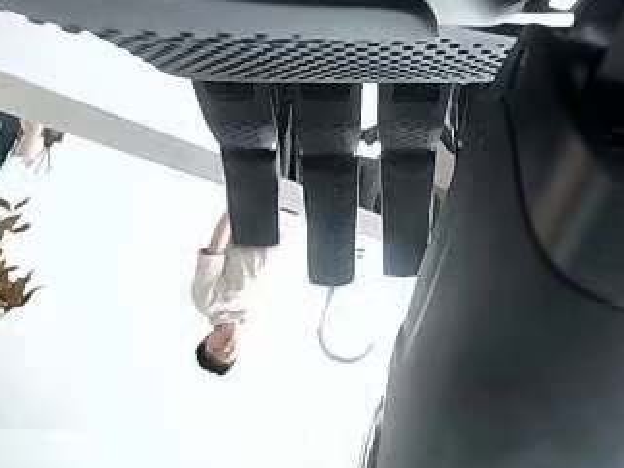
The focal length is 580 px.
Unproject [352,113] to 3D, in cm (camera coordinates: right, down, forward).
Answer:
(1.2, -3.4, 16.3)

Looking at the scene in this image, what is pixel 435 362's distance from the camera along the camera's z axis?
89 millimetres

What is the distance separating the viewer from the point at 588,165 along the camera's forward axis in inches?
2.51

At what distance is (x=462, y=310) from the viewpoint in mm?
81

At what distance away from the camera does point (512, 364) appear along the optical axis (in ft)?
0.258

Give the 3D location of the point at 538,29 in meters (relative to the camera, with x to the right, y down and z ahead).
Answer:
(0.028, -0.025, 0.067)

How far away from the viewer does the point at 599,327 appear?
0.072 metres

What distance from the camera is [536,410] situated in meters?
0.078

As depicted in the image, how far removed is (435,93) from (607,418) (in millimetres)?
91

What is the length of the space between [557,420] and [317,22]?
6.0cm

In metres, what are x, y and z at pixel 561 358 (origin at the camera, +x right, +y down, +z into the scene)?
(0.033, 0.017, 0.076)

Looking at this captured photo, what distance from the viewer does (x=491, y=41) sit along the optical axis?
0.092m

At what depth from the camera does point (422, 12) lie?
6.4cm

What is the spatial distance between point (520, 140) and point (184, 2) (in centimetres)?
4.4

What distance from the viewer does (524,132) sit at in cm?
7.0
